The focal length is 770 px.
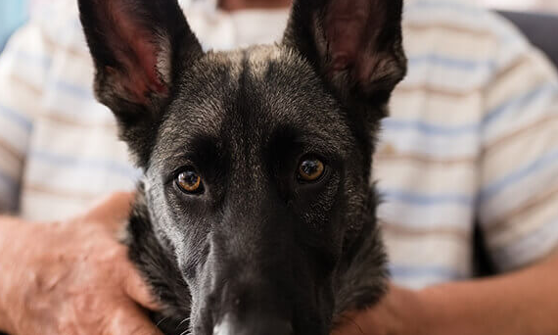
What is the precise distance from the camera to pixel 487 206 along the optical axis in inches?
63.0

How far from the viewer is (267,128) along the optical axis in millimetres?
1075

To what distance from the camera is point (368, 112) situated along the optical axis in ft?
4.07

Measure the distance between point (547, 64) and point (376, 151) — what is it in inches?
22.0

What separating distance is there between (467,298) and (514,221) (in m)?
0.26

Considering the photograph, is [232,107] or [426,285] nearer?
[232,107]

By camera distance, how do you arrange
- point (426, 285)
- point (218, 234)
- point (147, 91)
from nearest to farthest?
point (218, 234) → point (147, 91) → point (426, 285)

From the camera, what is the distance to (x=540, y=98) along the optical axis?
160cm

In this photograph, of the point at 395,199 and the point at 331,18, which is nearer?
the point at 331,18

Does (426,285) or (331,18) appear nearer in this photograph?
(331,18)

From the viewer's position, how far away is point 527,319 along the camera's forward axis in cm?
137

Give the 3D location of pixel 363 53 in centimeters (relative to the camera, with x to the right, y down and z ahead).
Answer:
(13, -18, 122)

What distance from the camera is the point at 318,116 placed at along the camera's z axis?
1139 millimetres

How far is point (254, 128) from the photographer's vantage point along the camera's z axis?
108 cm

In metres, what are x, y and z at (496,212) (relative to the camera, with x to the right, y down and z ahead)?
(0.45, 0.09, 1.58)

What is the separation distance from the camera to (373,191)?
4.23 feet

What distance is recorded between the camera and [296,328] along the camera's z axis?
0.93 metres

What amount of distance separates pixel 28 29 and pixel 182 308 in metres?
0.93

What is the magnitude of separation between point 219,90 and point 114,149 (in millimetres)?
589

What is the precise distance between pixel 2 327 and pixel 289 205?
1.98 ft

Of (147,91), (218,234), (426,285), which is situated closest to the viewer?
(218,234)

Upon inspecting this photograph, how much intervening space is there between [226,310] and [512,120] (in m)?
0.90

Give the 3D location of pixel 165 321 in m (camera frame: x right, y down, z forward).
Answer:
(-0.18, 0.24, 1.23)
